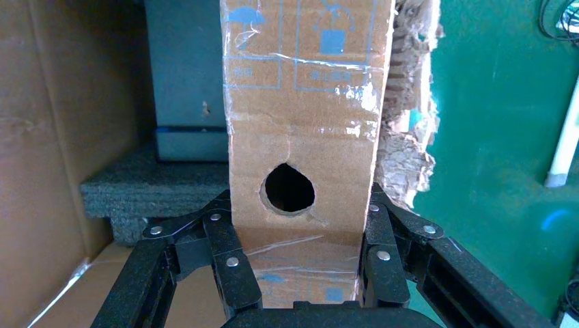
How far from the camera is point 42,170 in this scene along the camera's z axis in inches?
10.19

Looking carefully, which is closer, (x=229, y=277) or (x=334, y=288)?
(x=229, y=277)

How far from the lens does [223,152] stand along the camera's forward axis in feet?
1.197

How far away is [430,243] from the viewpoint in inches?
3.89

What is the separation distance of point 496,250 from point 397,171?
17.25 inches

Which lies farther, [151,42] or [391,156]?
[151,42]

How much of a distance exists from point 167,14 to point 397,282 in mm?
357

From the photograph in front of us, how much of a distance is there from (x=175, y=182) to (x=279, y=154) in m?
0.247

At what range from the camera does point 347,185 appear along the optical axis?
0.330 ft

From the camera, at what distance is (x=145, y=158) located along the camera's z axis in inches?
14.46

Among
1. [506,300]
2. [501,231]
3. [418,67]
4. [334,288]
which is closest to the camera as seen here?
[506,300]

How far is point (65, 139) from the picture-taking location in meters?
0.282

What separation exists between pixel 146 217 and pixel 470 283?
30.9 cm

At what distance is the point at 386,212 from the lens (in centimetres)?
11.7

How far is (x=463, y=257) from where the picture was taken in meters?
0.092

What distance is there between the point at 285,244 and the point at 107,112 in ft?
1.058

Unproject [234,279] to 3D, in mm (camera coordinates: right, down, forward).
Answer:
(-16, 31, 83)

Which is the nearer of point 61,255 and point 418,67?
point 418,67

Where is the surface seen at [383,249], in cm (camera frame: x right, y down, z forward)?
(2.9, 2.6, 9.5)

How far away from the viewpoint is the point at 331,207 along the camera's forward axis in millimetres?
104

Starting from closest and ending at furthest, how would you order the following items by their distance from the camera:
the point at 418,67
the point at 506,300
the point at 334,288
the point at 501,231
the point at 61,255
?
the point at 506,300
the point at 334,288
the point at 418,67
the point at 61,255
the point at 501,231

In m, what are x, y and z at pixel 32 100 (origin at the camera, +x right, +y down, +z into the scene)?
(-0.218, -0.056, 0.248)

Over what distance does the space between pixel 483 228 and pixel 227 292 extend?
1.757ft
